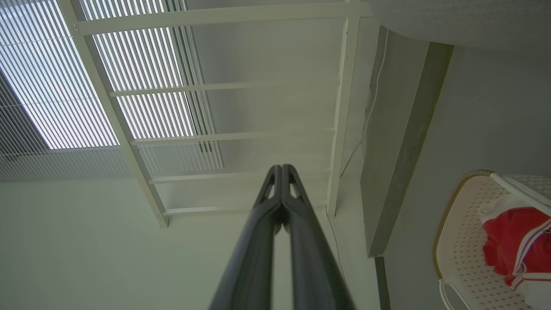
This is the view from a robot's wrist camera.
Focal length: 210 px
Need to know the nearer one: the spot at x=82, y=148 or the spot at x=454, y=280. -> spot at x=454, y=280
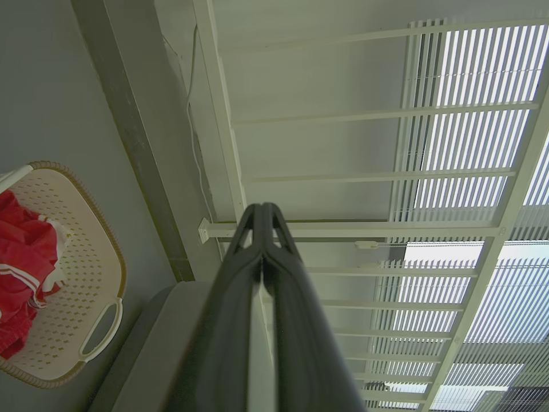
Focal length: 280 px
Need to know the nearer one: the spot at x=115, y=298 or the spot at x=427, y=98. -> spot at x=115, y=298
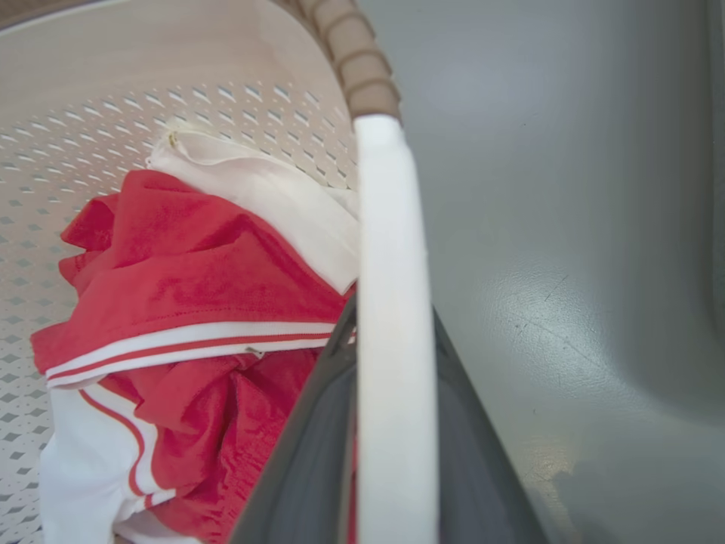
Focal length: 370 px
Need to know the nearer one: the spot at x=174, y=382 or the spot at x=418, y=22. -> spot at x=174, y=382
